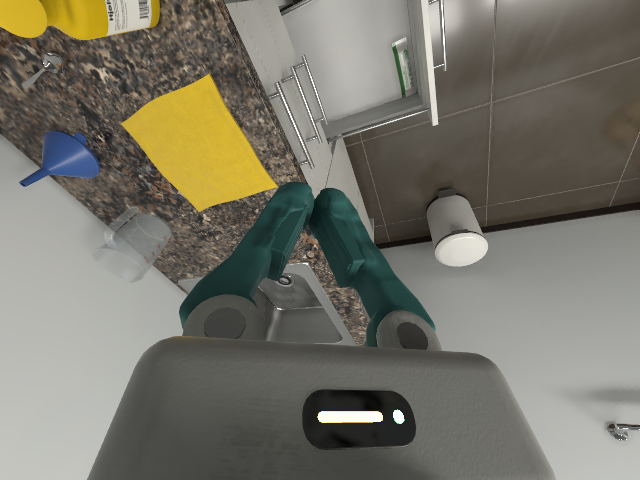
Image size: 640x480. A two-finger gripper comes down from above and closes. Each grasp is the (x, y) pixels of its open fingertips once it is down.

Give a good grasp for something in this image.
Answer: [[32, 55], [53, 77]]

